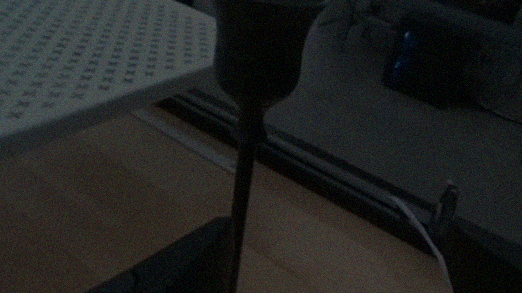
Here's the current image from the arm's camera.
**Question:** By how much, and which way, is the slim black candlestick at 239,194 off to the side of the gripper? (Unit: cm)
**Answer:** 3.2 to the left

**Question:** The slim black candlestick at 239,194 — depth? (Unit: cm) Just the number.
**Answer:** 13.9

